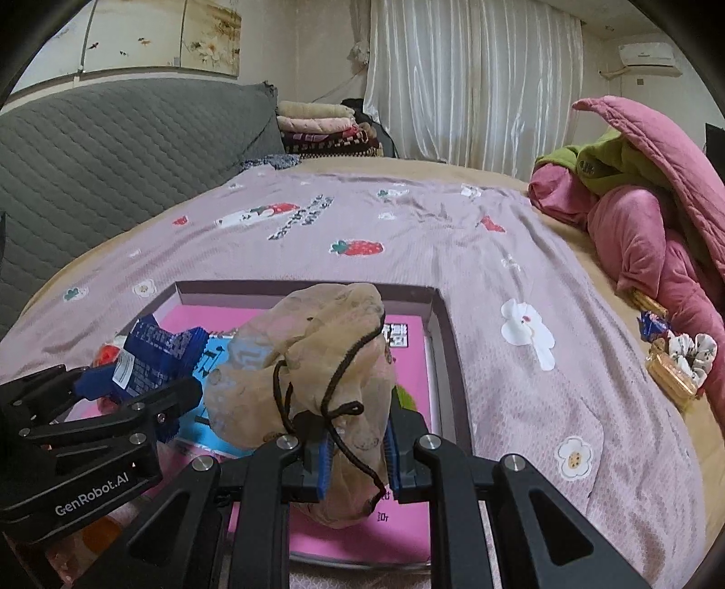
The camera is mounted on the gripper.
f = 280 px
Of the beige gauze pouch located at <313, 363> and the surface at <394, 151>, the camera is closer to the beige gauze pouch located at <313, 363>.
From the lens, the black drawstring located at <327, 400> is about 8.3 cm away.
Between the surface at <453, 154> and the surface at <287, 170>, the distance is 177.8 cm.
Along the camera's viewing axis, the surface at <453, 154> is 217.0 cm out.
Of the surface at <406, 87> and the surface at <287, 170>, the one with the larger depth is the surface at <406, 87>.
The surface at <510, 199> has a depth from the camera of 64.1 cm.
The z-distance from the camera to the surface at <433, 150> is 216.8 cm.
